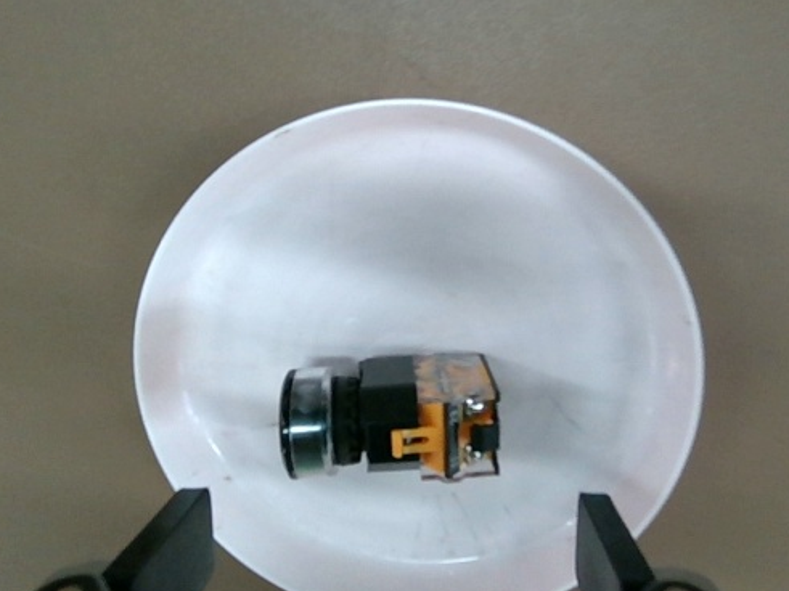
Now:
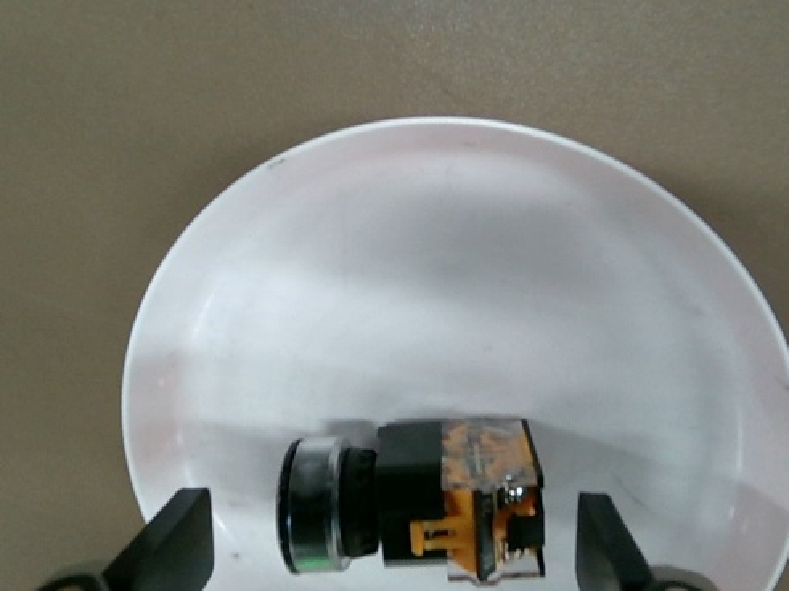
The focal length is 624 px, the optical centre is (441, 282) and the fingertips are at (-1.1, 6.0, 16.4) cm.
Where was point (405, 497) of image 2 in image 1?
[387, 409]
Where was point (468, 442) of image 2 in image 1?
[436, 370]
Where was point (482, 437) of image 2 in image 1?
[448, 367]
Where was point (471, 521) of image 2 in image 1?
[441, 429]
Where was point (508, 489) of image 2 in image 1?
[471, 403]
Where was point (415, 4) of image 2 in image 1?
[398, 3]
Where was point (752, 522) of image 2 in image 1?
[660, 433]
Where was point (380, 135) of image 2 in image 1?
[369, 113]
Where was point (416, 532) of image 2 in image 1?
[397, 439]
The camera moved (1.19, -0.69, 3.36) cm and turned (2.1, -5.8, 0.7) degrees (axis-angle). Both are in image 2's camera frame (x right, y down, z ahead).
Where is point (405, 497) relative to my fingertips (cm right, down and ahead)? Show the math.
Match in image 1: (387, 409)
Lens distortion: small
With the camera's turn undone = (387, 409) rotated by (-2.1, 5.8, -0.7) degrees = (452, 433)
Shift in y = 433 - 497 = -64 px
Pixels from centre = 433 - 282 = 151 px
Depth = (focal length * move down - pixels from centre * move ahead) / shift = (624 * (-0.69) - 151 * 3.36) / (-64) = (-430.56 - 507.36) / (-64) = -937.92 / (-64) = 14.7 cm
Right of the camera = (x - centre x) * depth / focal length = (405 - 441) * 14.7 / 624 = -0.8 cm
Down from the camera = (y - centre y) * depth / focal length = (497 - 282) * 14.7 / 624 = 5.1 cm
Offset = (right, down, depth) - fingertips = (-0.8, 5.1, 14.7) - (-1.1, 6.0, 16.4) = (0.3, -0.9, -1.7) cm
Between the fingers? maybe
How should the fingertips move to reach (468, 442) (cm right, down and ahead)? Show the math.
Match in image 1: (436, 370)
Lens distortion: small
With the camera's turn undone = (436, 370) rotated by (-2.1, 5.8, -0.7) degrees = (501, 394)
Shift in y = 394 - 442 = -48 px
Pixels from centre = 394 - 282 = 112 px
Depth = (focal length * move down - pixels from centre * move ahead) / shift = (624 * (-0.69) - 112 * 3.36) / (-48) = (-430.56 - 376.32) / (-48) = -806.88 / (-48) = 16.8 cm
Right of the camera = (x - centre x) * depth / focal length = (468 - 441) * 16.8 / 624 = 0.7 cm
Down from the camera = (y - centre y) * depth / focal length = (442 - 282) * 16.8 / 624 = 4.3 cm
Offset = (right, down, depth) - fingertips = (0.7, 4.3, 16.8) - (-1.1, 6.0, 16.4) = (1.8, -1.7, 0.4) cm
Between the fingers? maybe
